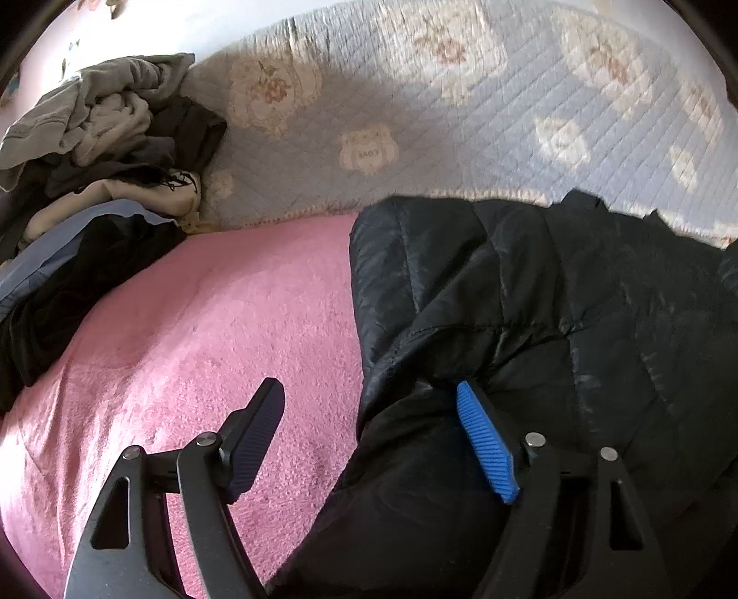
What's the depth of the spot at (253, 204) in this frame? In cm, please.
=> 42.4 centimetres
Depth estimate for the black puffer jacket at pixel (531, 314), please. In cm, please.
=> 11.6 centimetres
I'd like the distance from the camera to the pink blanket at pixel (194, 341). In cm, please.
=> 17.9 centimetres
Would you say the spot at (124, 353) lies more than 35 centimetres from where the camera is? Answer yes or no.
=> No
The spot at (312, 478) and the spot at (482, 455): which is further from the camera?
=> The spot at (312, 478)
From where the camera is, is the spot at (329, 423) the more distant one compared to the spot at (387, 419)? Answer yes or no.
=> Yes
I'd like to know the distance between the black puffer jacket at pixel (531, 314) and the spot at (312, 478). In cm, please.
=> 12.2 centimetres
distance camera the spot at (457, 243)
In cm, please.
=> 13.6 centimetres
